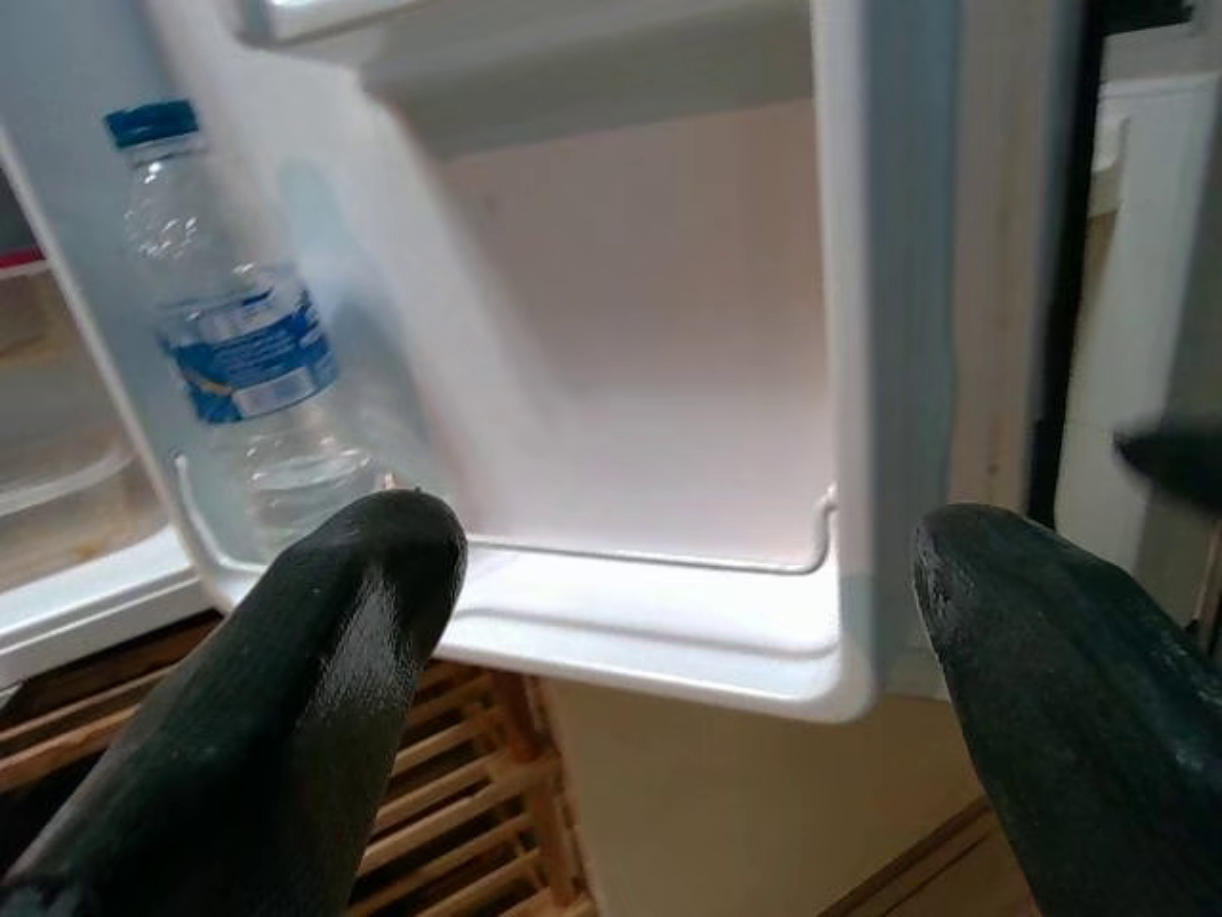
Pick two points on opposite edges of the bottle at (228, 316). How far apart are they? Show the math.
Actual size ≈ 5.9 cm
Edge pixels: (163, 348), (300, 281)
Size in pixels = √((300 − 163)² + (348 − 281)²) = 153 px
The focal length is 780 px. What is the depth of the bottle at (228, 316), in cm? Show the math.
Depth = focal length × actual size / size in pixels = 780 × 5.9 / 153 = 30.1 cm
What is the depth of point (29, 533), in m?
0.516
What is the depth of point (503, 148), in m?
0.279
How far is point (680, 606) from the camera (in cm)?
29.9
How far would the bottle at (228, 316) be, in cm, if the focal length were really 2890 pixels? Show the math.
Depth = focal length × actual size / size in pixels = 2890 × 5.9 / 153 = 111.4 cm
